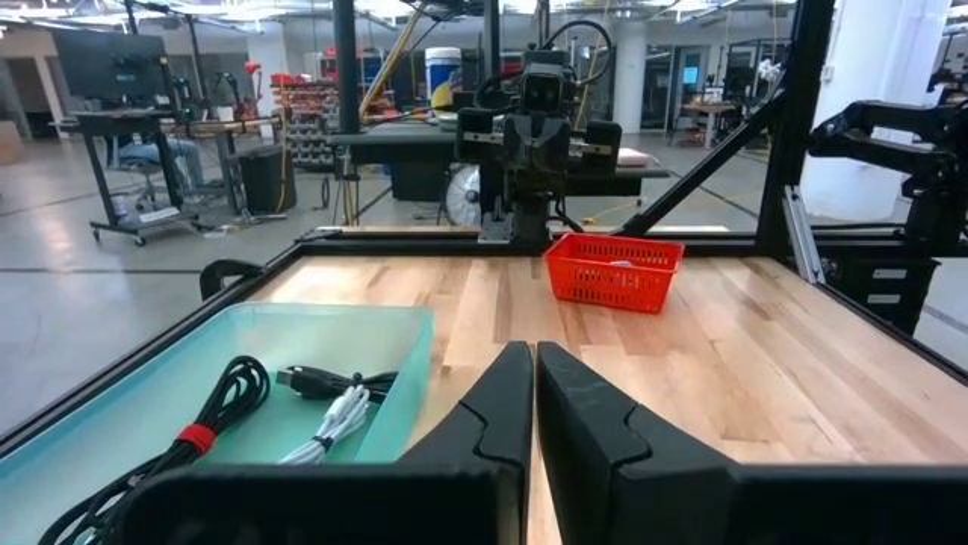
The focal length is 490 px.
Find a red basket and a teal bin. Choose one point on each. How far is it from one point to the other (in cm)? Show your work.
Red basket: pixel (596, 280), depth ≈ 65.3 cm
Teal bin: pixel (368, 341), depth ≈ 50.8 cm
Gap across the image ≈ 27.6 cm
Depth gap = 65.3 - 50.8 = 14.5 cm
Distance = √(gap across the image² + depth gap²) = √(27.6² + 14.5²) = 31.2 cm
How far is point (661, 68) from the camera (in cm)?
438.6
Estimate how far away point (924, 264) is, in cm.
78.9
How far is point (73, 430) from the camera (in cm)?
40.5
